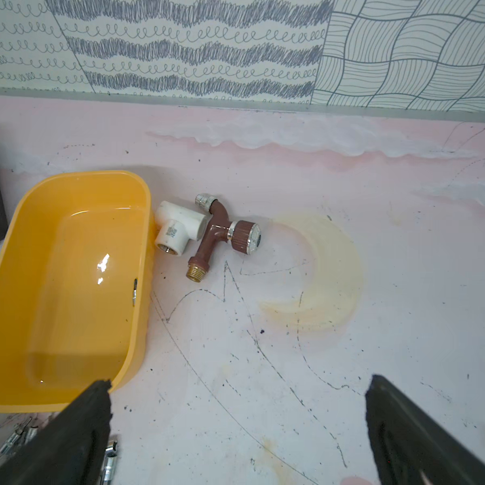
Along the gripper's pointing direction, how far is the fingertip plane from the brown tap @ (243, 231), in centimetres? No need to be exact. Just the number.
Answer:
24
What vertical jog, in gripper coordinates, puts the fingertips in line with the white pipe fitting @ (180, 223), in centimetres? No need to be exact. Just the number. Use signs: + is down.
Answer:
5
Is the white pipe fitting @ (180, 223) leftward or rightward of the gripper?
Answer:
left
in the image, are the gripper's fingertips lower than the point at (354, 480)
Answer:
no
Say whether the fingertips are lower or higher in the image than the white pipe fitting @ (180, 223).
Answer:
lower
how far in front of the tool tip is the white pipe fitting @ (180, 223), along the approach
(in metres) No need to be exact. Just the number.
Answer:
0.25
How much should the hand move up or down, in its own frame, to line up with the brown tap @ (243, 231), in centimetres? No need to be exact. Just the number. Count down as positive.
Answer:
6
